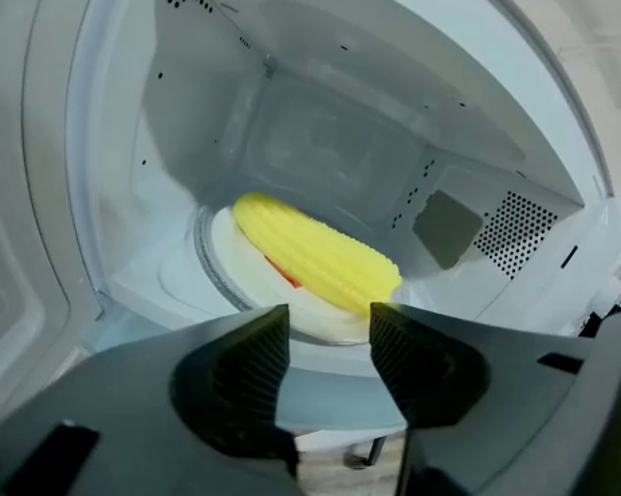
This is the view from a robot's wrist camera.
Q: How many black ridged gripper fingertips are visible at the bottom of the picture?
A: There are two black ridged fingertips.
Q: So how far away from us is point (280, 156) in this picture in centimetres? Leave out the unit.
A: 26.0
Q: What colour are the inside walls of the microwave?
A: White
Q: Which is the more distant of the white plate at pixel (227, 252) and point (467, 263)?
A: point (467, 263)
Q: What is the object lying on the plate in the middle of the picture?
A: A toy ear of corn
